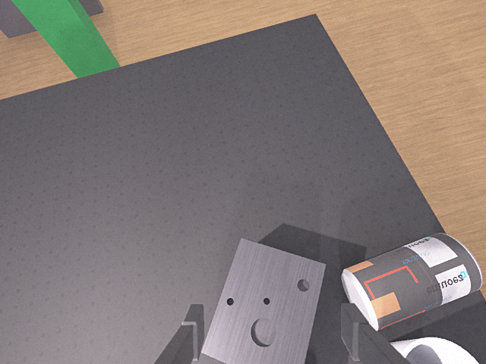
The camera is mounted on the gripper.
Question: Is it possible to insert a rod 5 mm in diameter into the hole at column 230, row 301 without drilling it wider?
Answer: Yes

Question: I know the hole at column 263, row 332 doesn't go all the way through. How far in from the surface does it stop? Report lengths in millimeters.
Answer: Around 5 mm

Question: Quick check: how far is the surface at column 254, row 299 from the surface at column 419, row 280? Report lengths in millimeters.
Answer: Around 164 mm

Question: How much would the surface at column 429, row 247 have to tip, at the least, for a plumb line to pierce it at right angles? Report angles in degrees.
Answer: Around 40 degrees

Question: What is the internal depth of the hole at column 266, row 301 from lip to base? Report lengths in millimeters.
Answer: Around 9 mm

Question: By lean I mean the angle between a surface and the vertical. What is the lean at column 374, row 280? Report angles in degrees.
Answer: Around 72 degrees

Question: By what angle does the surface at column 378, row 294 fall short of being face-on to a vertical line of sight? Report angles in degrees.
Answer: Around 4 degrees

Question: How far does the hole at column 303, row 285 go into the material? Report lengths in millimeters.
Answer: Around 7 mm

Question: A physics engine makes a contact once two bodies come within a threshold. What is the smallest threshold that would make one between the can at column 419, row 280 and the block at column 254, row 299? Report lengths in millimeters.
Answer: Around 22 mm

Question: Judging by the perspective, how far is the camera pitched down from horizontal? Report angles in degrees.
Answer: Around 63 degrees

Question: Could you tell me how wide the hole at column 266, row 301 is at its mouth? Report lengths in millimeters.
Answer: Around 7 mm

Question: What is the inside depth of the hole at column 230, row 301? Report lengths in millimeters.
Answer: Around 9 mm

